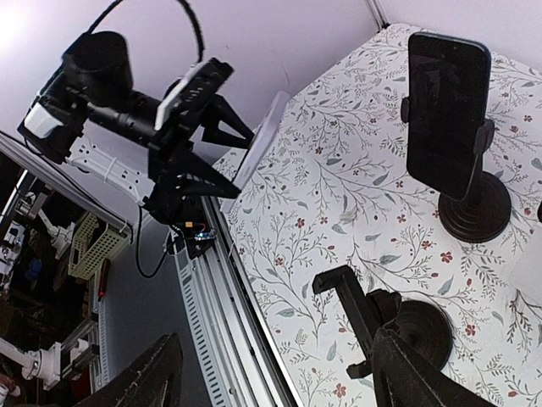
Only counting the approach direction, the phone stand at (475, 220) is forward of the fingertip plane by 216 millimeters.
To grasp the phone stand at (475, 220), the jaws have to slide right.
